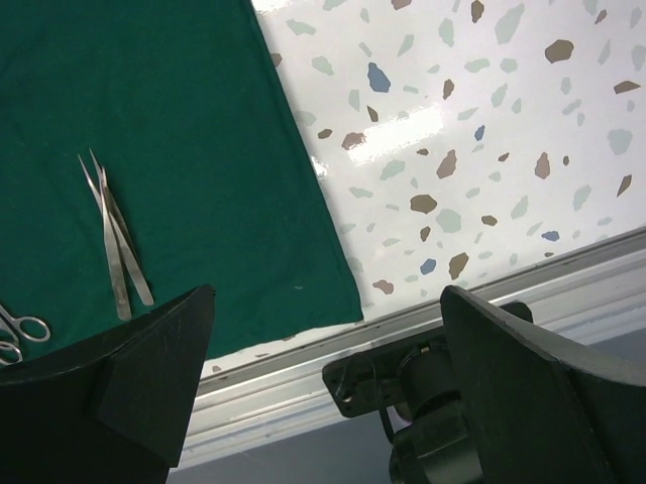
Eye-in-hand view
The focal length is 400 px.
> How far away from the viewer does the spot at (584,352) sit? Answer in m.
Estimated at 0.083 m.
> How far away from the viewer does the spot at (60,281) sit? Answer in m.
Estimated at 0.321 m.
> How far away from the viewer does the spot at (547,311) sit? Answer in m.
Estimated at 0.365 m.
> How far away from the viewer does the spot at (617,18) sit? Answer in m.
Estimated at 0.259 m.
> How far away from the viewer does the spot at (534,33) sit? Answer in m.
Estimated at 0.260 m.
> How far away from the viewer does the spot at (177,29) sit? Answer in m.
Estimated at 0.246 m.
